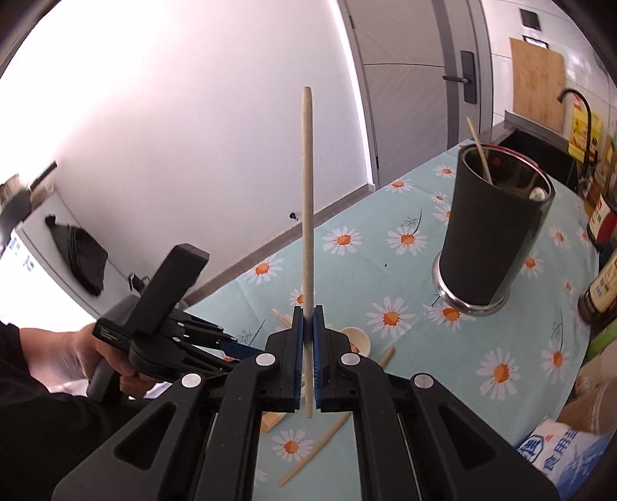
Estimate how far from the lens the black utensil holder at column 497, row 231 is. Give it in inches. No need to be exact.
roughly 6 inches

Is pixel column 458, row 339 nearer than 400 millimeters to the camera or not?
yes

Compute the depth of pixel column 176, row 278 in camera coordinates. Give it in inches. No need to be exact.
roughly 6 inches

